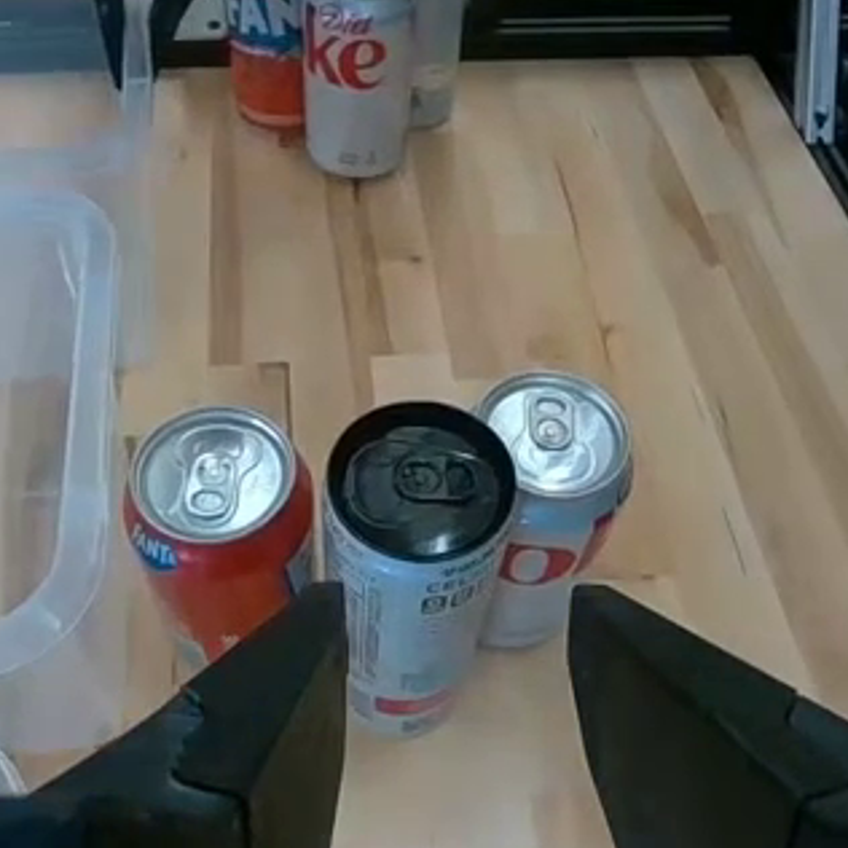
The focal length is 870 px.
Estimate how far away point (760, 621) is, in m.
0.398
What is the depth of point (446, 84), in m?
0.557
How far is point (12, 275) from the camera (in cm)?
34.8
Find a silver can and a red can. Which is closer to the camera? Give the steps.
Silver can: pixel (366, 25), depth ≈ 47.1 cm
Red can: pixel (264, 33), depth ≈ 51.9 cm
Depths: 47.1 < 51.9
Answer: silver can
